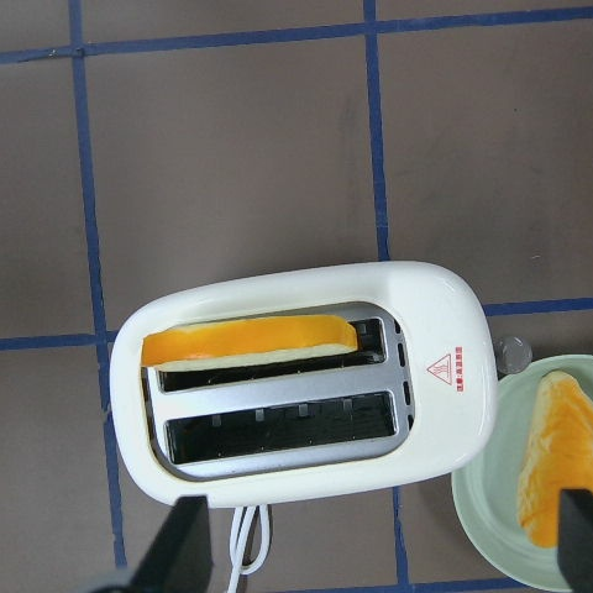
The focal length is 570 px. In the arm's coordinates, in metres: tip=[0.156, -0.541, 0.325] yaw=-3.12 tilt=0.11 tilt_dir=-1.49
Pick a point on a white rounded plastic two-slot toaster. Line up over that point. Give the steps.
White rounded plastic two-slot toaster: pixel (393, 413)
Going straight down, the gripper lands at: (362, 398)
Gap right in the picture ~ 0.018 m
Gap up in the picture ~ -0.008 m
Picture right, in the arm's axes = (cos(yaw), sin(yaw)) = (cos(-3.12), sin(-3.12)) = (-1.000, -0.022)
Picture up, in the arm's axes = (-sin(yaw), cos(yaw)) = (0.022, -1.000)
Move = gap right * picture right + gap up * picture up = 0.018 * (-1.000, -0.022) + (-0.008) * (0.022, -1.000) = (-0.018, 0.008) m
Goal = tip + move = (0.156, -0.541) + (-0.018, 0.008) = (0.138, -0.533) m
Length of the move = sqrt((-0.018)**2 + 0.008**2) = 0.01970 m
Lined up already (within 0.02 m)? 0.01970 < 0.02, so yes
